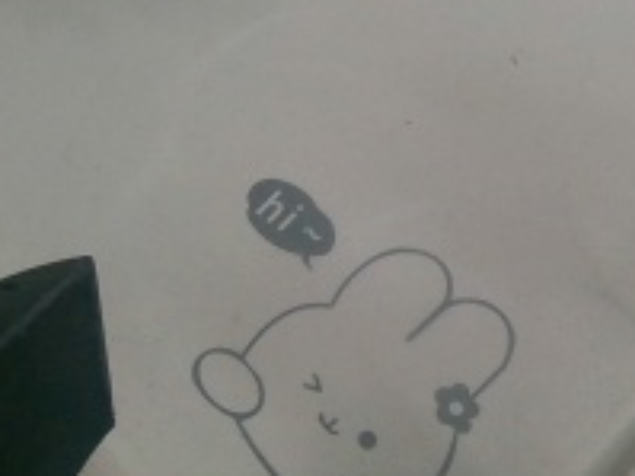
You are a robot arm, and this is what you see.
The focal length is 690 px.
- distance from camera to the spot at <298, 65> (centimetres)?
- 23.4 centimetres
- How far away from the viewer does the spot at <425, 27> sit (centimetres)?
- 23.6 centimetres
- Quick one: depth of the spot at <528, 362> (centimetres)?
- 17.5 centimetres
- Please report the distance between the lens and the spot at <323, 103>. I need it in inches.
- 8.8 inches
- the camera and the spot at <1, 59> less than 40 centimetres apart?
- Yep
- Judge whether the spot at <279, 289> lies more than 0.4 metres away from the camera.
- Nope
